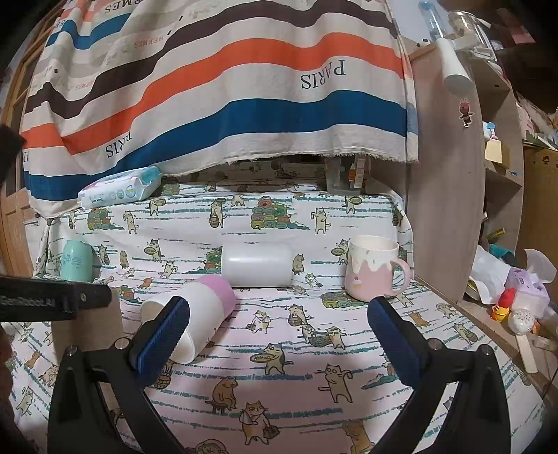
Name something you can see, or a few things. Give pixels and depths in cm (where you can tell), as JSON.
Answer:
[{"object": "white cup", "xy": [257, 265], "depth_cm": 33.2}, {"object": "upright pink mug", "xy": [375, 271], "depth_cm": 29.5}, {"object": "mint cup", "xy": [77, 262]}]

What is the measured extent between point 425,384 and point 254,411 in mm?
158

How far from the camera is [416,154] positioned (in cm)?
34.1

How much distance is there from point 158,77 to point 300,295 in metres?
0.552

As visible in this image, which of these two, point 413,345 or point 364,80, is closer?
point 413,345

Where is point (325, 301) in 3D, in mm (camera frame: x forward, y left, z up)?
(320, -73, -102)

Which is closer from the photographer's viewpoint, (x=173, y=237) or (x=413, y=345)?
(x=413, y=345)

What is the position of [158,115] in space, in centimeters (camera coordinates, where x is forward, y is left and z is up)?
(36.9, 27.1, 26.9)

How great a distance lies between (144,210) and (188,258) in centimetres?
13.6

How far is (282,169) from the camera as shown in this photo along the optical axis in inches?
21.42

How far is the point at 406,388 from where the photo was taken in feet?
0.490

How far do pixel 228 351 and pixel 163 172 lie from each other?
0.427 m

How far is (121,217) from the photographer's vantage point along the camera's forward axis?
37.2 cm

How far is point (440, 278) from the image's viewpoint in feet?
1.054

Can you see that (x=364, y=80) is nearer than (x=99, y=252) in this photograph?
Yes

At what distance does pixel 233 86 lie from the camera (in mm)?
313

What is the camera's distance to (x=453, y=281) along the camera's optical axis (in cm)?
28.5

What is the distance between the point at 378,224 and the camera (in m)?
0.433
